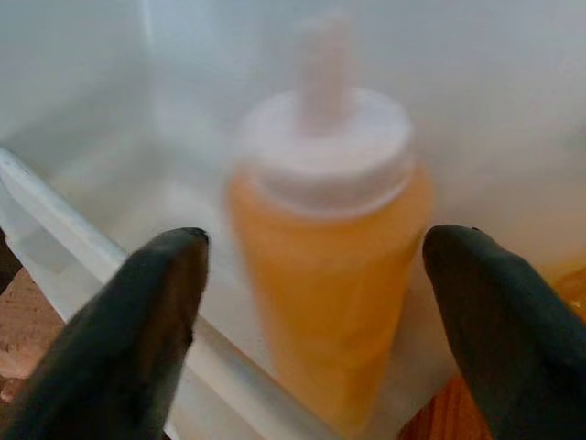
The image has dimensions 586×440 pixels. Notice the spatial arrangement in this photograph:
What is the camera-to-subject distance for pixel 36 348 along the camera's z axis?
28.8 centimetres

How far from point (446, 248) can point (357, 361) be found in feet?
0.16

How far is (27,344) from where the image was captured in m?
0.29

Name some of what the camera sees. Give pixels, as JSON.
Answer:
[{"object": "yellow-orange squeeze bottle", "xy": [322, 266]}]

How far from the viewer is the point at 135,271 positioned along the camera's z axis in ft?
0.23

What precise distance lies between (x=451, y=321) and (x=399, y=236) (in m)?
0.03

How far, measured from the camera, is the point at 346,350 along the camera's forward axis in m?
0.11

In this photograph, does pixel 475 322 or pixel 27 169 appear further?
pixel 27 169

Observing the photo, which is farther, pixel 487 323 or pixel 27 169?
pixel 27 169

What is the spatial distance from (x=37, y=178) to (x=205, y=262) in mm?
81

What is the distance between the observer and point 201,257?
90 mm

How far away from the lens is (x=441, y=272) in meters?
0.09

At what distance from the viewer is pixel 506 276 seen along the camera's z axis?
0.07 meters

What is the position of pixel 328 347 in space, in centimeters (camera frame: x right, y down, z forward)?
(1.0, 3.8, 10.7)

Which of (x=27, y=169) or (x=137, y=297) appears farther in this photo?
(x=27, y=169)

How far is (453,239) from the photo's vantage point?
87mm

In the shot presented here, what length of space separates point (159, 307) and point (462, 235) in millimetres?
68

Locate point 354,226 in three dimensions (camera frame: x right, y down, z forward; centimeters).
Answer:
(1.3, 0.2, 8.0)
